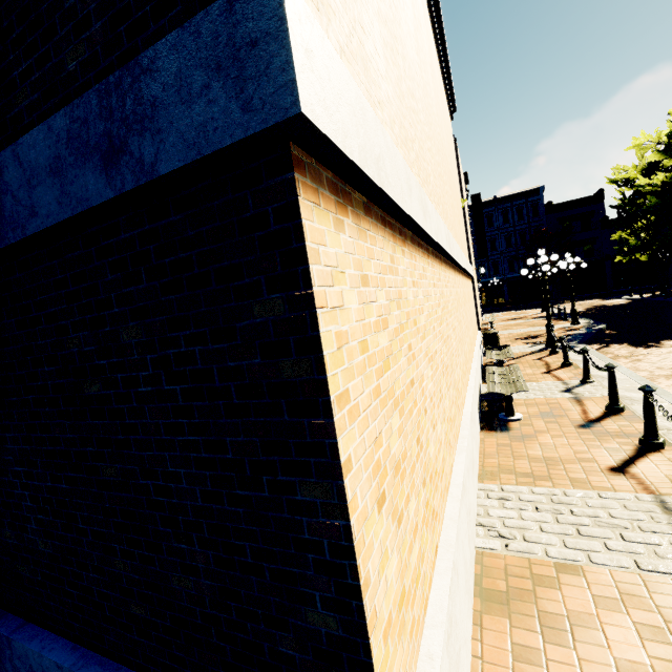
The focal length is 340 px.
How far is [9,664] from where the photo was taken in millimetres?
2195

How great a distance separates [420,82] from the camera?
470 cm

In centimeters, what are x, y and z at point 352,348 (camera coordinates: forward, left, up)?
(132, -6, -5)

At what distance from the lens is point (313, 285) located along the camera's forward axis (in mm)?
1078

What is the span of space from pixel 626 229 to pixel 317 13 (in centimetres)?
3445

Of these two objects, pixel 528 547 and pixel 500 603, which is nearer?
pixel 500 603

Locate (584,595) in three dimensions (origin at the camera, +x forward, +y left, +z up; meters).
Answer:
(2.74, -2.02, -2.12)

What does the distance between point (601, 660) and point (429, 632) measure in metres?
1.54

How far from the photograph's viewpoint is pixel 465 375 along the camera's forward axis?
19.7 ft

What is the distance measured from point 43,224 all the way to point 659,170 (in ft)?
118

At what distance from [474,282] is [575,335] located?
7.30 metres

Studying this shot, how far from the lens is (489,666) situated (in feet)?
7.66

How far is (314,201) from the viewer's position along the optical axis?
1.16 metres

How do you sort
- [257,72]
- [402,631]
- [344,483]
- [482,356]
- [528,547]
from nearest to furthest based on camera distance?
[257,72], [344,483], [402,631], [528,547], [482,356]

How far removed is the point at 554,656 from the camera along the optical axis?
7.66ft

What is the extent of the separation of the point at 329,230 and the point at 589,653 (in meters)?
3.32

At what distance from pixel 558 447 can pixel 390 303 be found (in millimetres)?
4910

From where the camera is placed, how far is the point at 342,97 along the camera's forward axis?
1.23 m

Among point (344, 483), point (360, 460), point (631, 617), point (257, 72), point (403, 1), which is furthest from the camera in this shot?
point (403, 1)

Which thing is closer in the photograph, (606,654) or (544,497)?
(606,654)

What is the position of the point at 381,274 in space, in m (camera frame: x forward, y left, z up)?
(1.81, -0.25, 0.33)

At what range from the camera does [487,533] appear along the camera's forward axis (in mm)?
3562

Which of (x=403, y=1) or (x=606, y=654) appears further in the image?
(x=403, y=1)
